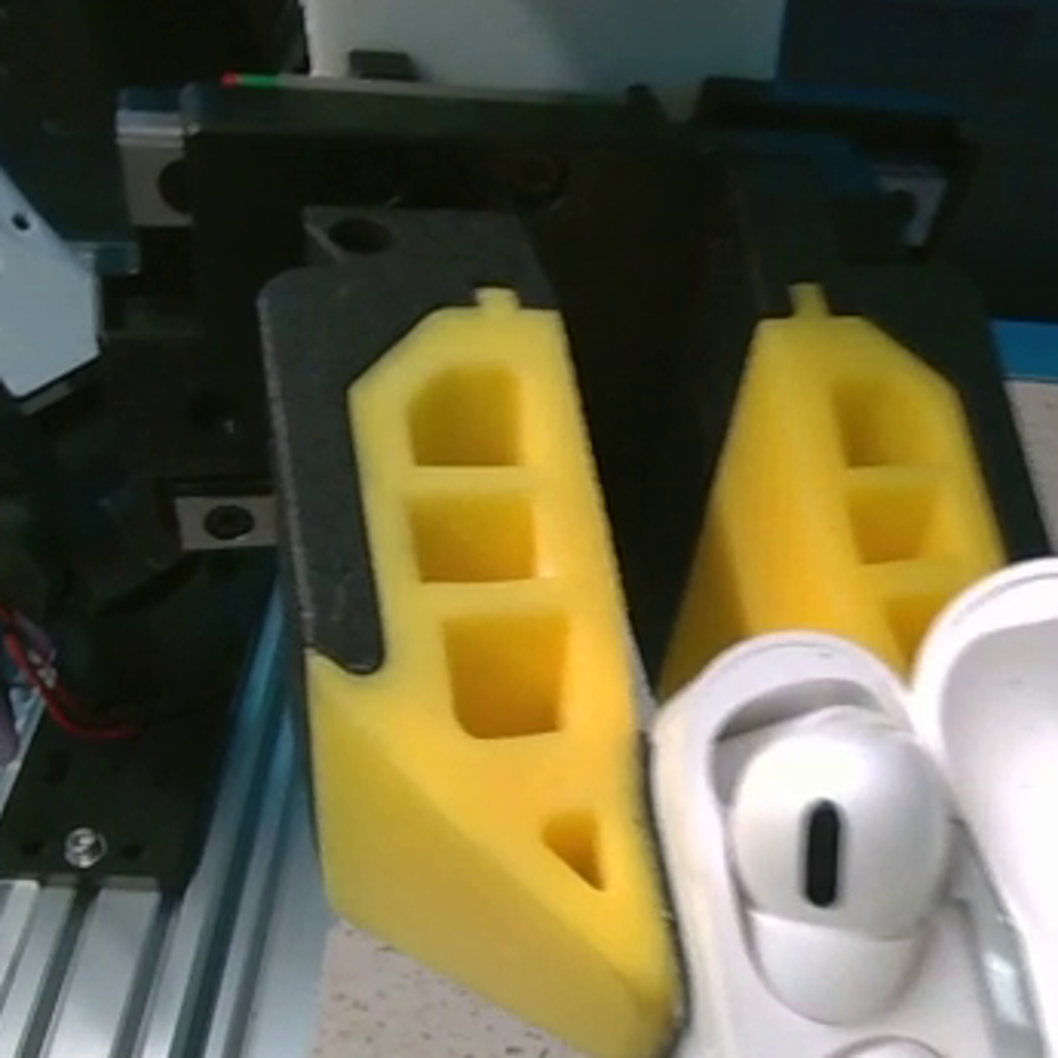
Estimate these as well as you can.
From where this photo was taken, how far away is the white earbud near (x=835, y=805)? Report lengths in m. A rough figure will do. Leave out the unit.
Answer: 0.08
